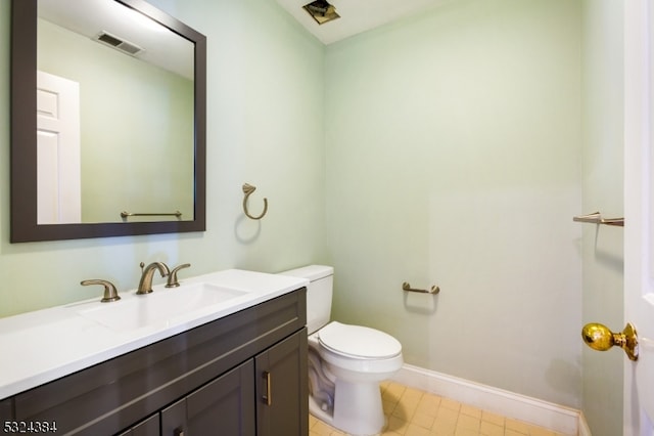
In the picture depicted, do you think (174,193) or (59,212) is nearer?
(59,212)

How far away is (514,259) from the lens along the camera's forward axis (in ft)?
5.39

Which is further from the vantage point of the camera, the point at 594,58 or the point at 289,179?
the point at 289,179

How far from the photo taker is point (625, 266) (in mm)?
586

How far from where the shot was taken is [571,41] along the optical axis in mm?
1482

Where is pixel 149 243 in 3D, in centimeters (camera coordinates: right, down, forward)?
(-73, 10, 120)

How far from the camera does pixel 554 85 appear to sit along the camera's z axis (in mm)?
1526

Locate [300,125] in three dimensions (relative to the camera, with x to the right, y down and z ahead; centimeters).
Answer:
(-18, -64, 203)

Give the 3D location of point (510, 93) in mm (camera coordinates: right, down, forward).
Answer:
(1028, -696, 1630)

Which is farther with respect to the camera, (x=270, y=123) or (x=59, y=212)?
(x=270, y=123)

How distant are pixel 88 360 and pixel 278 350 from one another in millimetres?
639

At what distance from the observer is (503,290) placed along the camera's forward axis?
1670 mm

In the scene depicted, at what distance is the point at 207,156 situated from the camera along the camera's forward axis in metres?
1.42

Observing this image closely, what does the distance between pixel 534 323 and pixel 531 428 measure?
1.84 feet

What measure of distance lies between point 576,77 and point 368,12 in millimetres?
1237

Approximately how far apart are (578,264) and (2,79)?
242 cm

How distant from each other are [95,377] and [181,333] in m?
0.20

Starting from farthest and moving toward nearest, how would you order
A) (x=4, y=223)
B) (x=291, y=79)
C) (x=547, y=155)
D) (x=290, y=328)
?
(x=291, y=79) → (x=547, y=155) → (x=290, y=328) → (x=4, y=223)

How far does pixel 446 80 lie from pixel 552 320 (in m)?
1.49

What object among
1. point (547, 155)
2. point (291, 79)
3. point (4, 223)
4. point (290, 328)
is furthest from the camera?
point (291, 79)

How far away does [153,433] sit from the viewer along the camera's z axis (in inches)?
28.7

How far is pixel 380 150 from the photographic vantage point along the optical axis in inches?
79.7

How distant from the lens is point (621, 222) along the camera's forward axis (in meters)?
0.85
